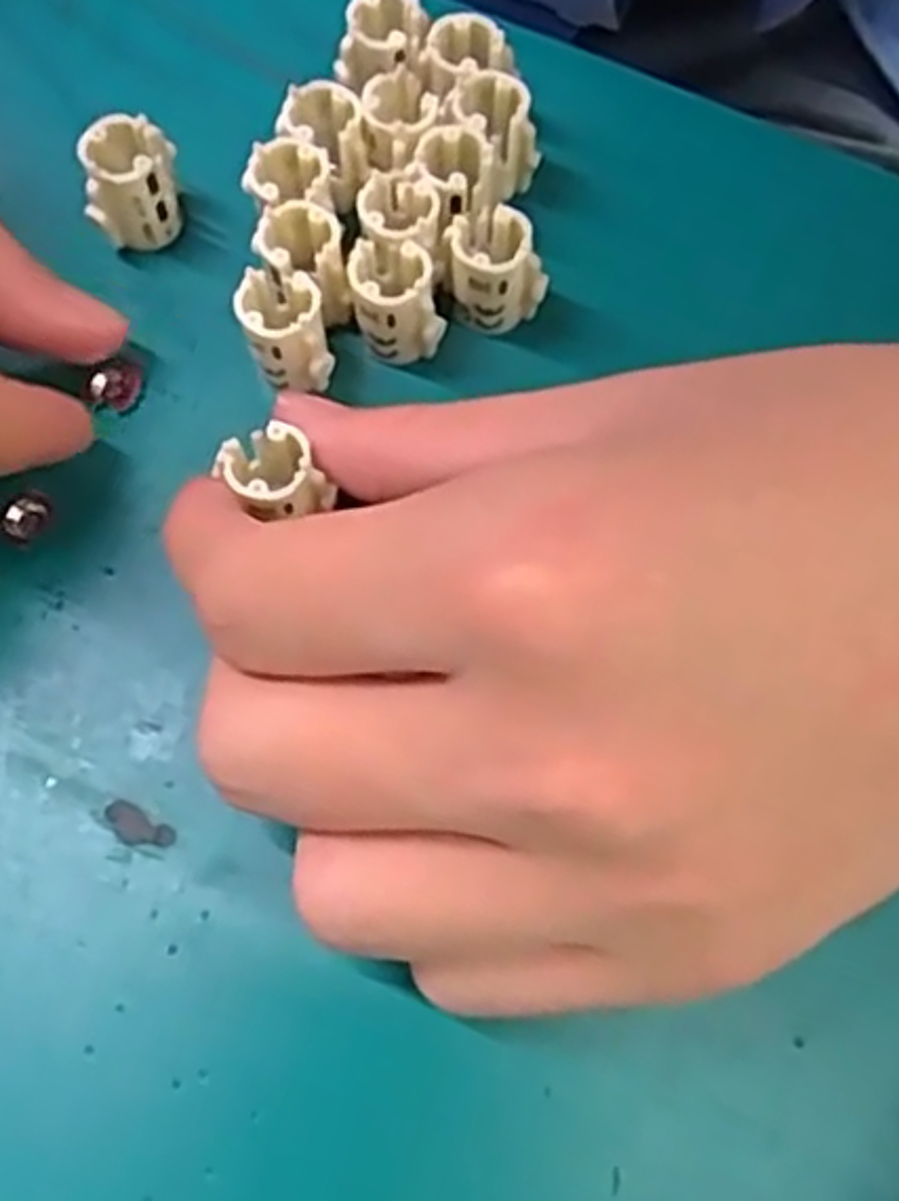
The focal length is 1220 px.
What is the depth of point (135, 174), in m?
0.222
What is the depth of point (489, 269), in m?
0.215
